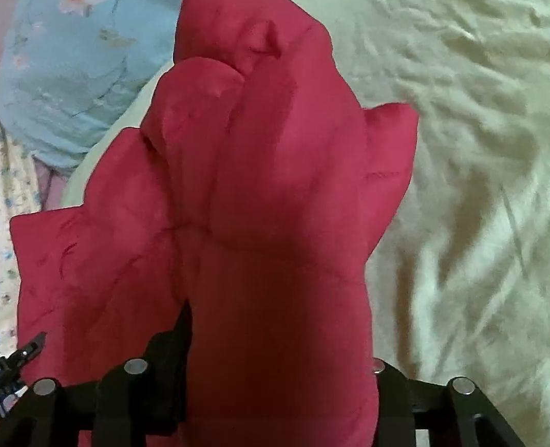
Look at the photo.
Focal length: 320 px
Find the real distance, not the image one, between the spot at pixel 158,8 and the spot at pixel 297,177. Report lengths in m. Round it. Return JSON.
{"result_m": 0.47}

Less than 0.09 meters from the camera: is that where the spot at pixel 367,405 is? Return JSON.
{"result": true}

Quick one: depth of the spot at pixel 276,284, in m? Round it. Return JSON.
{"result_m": 0.08}

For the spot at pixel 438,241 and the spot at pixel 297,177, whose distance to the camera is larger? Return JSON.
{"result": "spot at pixel 438,241"}

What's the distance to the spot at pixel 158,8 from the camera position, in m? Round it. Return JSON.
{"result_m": 0.39}

